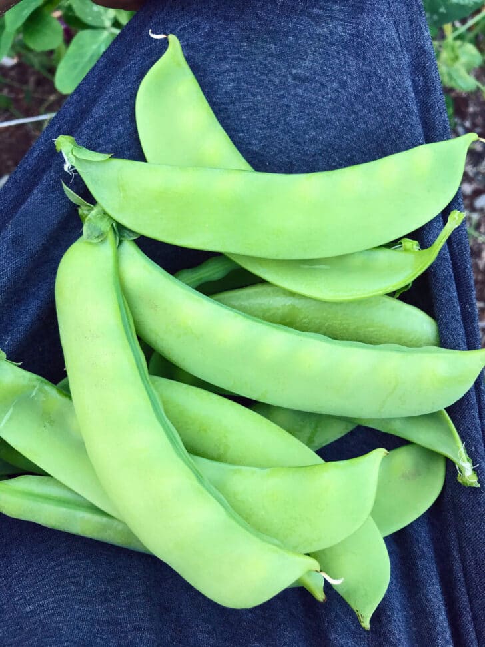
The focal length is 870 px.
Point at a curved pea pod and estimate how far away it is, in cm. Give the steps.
Pixel: (276, 200)
Endpoints: (99, 203), (452, 196)
Span in the image = sqrt((452 - 99)**2 + (203 - 196)**2) = 353 px
Physical span ~ 8.7 cm
Depth = focal length * physical span / span in the image = 870 * 8.7 / 353 = 21.4 cm
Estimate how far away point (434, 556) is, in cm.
24.4
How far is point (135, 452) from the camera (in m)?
0.201
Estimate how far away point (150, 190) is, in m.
0.212
